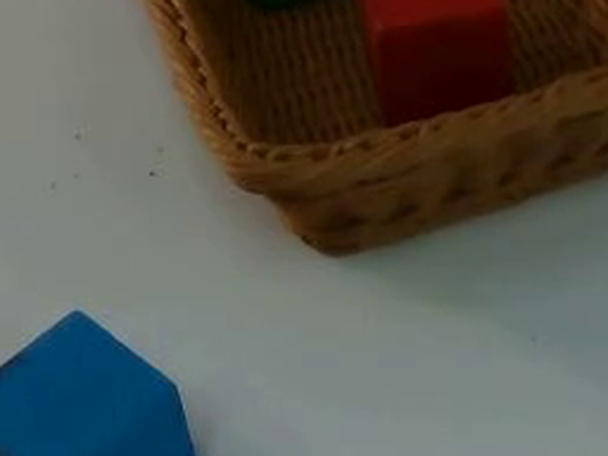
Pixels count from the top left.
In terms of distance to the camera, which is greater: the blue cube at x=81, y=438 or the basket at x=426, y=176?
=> basket
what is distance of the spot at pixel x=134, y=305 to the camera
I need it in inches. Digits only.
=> 20.6
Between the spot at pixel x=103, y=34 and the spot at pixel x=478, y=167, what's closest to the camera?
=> spot at pixel x=478, y=167
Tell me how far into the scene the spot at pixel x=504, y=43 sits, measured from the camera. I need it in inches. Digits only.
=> 20.8
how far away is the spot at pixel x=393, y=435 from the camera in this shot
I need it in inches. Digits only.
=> 18.5
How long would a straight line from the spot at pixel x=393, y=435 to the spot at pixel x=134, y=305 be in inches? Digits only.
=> 4.4
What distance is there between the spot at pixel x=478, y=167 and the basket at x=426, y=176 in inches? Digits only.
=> 0.8
